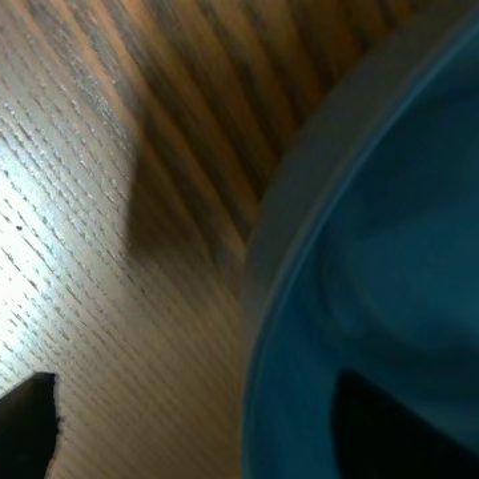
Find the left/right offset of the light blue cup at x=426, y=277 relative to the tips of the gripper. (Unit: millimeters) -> Just about 78 mm right.
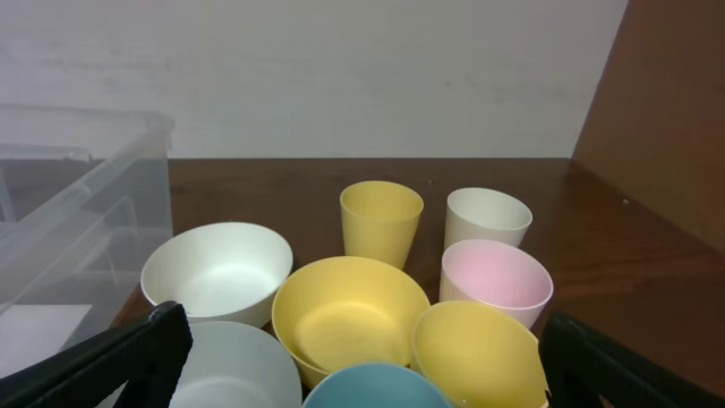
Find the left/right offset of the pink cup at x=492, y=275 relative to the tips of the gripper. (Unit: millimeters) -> Just about 110 mm right.
